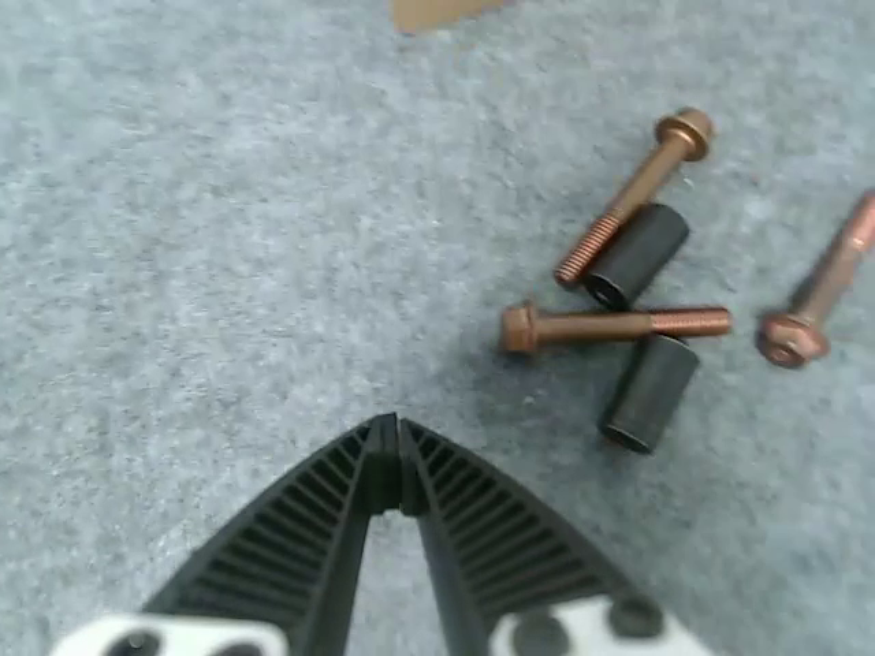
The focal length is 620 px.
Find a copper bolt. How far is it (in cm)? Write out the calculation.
Position in the image: (685, 133)
Edges: (577, 242), (706, 114)
Size in the image = √((706 - 577)² + (242 - 114)²) = 182 px
Actual size ≈ 5.9 cm
Distance = focal length × actual size / size in the image = 620 × 5.9 / 182 = 20.1 cm
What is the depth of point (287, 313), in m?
0.21
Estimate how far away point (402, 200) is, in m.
0.22
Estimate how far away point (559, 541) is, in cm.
9.0
